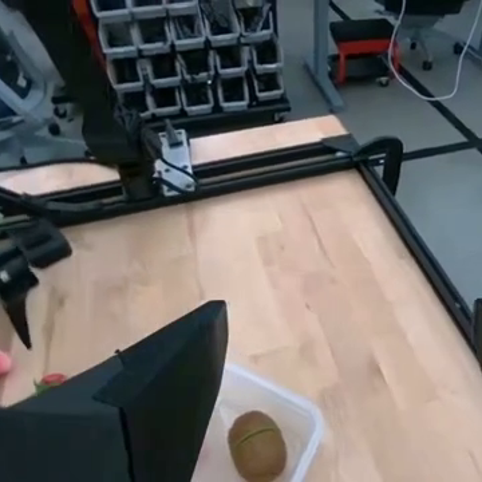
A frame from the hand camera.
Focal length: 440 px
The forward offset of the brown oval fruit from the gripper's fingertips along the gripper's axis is 22 cm.
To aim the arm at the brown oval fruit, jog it 6 cm to the left and 26 cm down.
